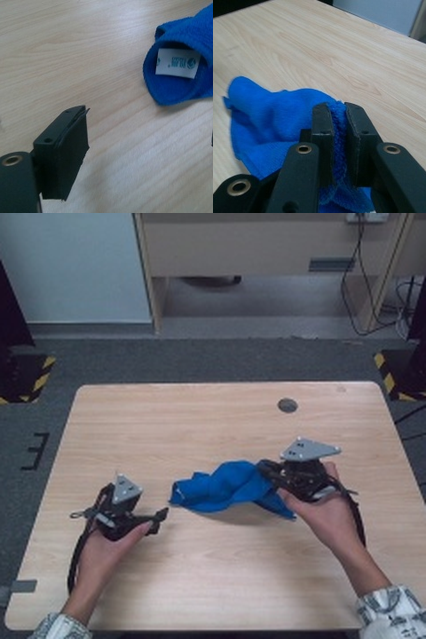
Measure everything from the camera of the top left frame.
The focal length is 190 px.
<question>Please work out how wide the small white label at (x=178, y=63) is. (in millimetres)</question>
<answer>About 21 mm, judging by the image.</answer>
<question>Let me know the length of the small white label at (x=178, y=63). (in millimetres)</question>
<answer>About 30 mm.</answer>
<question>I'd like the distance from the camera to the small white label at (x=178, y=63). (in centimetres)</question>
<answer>It's 14.6 cm away.</answer>
